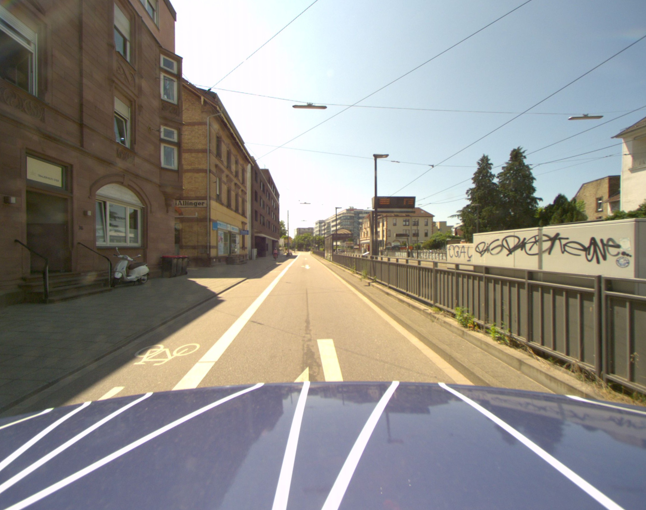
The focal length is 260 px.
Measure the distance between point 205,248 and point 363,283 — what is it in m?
14.2

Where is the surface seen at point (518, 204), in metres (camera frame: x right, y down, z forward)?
(28.80, -7.56, 40.77)

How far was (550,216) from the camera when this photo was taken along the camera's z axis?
38.2 meters

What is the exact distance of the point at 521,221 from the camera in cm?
4052

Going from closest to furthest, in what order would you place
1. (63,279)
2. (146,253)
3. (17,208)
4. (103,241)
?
(17,208)
(63,279)
(103,241)
(146,253)

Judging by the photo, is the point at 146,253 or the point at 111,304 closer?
the point at 111,304

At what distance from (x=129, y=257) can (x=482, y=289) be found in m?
12.3

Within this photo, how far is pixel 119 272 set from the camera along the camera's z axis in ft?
28.4

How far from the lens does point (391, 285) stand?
25.6ft

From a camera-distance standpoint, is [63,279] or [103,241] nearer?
[63,279]

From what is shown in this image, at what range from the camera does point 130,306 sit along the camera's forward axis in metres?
6.84

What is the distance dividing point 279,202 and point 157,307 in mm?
66289

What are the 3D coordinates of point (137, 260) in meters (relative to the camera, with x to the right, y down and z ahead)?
(-8.17, 0.23, 10.98)

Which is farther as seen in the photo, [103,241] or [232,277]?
[232,277]

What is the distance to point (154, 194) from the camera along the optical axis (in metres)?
11.9

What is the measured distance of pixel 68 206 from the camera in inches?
296

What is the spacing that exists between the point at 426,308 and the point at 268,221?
48.3 metres

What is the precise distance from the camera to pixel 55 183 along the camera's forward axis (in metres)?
7.17

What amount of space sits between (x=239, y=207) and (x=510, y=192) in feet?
131

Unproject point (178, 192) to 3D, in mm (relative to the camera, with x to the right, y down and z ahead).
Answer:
(-7421, -3207, 12919)

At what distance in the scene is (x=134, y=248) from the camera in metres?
10.9

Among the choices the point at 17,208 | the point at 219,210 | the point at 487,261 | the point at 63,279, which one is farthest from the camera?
the point at 219,210

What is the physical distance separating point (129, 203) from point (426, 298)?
11.8m
